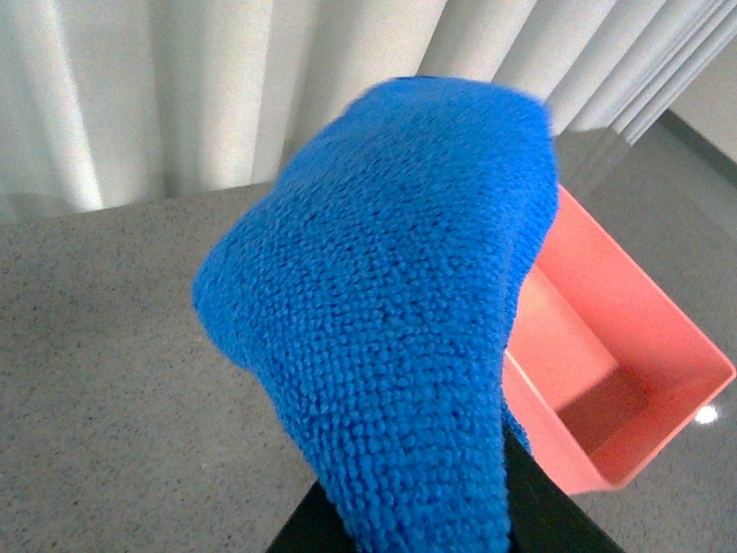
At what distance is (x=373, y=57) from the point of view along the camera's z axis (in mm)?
502

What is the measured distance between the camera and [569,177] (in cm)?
82.0

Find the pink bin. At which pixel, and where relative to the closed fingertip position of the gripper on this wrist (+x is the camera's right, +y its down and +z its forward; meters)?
(621,347), offset (0.296, 0.056, 0.449)

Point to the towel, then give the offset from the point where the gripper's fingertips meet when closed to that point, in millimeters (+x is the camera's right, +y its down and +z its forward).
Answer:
[393, 288], offset (-5, -20, -28)

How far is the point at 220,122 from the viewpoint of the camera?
45.3 cm

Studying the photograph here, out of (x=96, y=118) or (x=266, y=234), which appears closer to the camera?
(x=266, y=234)

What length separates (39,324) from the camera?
1.267ft

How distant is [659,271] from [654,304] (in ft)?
0.880

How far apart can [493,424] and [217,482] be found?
0.344 m

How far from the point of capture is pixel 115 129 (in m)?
0.411

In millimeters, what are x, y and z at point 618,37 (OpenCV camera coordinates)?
(397, -389, 720)

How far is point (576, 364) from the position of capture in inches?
21.11

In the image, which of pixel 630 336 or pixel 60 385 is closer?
pixel 60 385

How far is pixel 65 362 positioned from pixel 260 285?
1.223 feet

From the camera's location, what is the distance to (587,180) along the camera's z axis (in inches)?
33.01

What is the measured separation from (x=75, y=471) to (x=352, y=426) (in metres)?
0.356

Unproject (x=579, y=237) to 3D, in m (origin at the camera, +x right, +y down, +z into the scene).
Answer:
(0.258, -0.055, 0.559)

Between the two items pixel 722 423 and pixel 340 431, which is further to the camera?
pixel 722 423

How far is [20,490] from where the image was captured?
31.2cm
